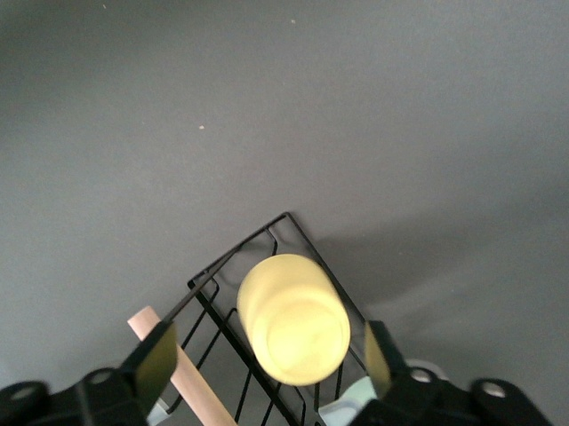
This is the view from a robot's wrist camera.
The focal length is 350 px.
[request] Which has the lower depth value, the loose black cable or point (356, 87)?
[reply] I'd need a view that shows the loose black cable, and this one doesn't.
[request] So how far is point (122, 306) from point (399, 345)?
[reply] roughly 12.0 inches
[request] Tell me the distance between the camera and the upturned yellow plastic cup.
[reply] roughly 7.7 inches
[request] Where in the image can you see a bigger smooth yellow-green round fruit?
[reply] No bigger smooth yellow-green round fruit in view, so I can't say.
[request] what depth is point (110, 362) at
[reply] roughly 15.7 inches
